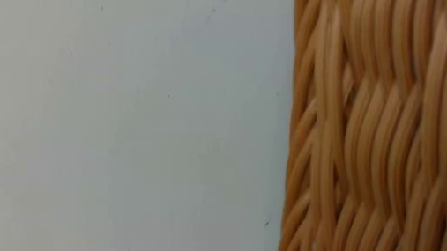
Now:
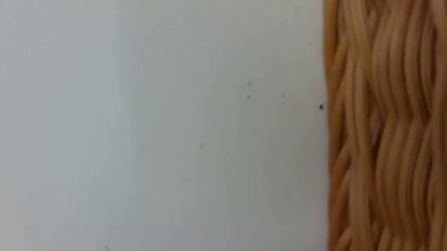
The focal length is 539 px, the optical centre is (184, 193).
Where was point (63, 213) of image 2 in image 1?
out of view
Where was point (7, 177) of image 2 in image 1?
out of view
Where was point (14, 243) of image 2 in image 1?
out of view
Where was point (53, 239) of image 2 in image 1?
out of view
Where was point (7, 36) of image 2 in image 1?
out of view
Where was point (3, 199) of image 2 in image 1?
out of view
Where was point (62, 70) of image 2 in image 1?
out of view
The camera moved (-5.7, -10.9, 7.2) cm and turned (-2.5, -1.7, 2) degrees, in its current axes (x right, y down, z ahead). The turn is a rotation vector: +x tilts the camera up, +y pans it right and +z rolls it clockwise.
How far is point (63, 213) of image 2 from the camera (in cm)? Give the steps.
Match in image 1: out of view, so can't triangulate
Depth ~ 12.3 cm
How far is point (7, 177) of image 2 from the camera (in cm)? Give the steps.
Match in image 1: out of view, so can't triangulate
Depth ~ 11.9 cm
